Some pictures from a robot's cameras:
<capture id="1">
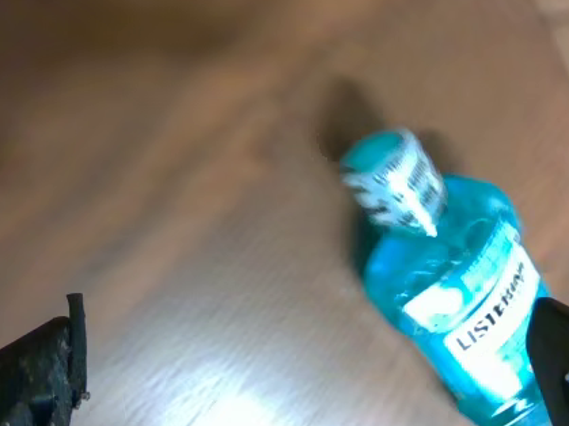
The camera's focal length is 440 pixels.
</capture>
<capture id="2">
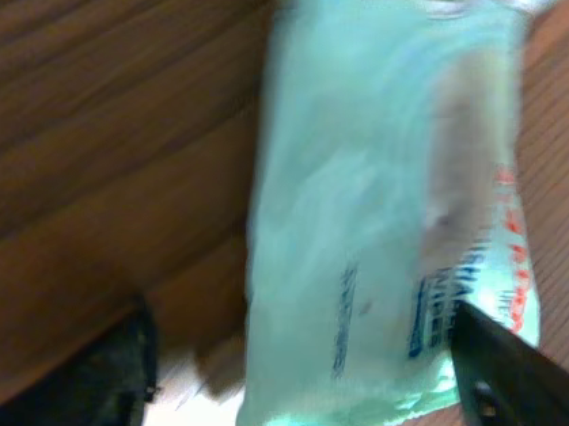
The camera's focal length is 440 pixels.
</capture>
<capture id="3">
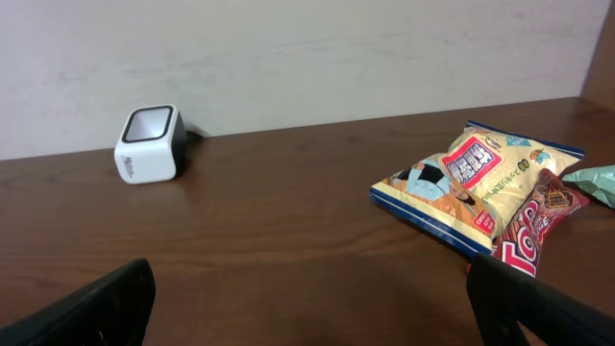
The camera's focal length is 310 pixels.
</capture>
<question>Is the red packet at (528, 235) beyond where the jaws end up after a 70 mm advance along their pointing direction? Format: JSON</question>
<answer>{"value": true}</answer>
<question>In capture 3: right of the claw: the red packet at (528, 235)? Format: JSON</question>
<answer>{"value": true}</answer>
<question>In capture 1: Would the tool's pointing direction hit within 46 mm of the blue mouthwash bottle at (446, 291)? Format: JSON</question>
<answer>{"value": false}</answer>
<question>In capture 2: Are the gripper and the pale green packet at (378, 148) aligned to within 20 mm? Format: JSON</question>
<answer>{"value": false}</answer>
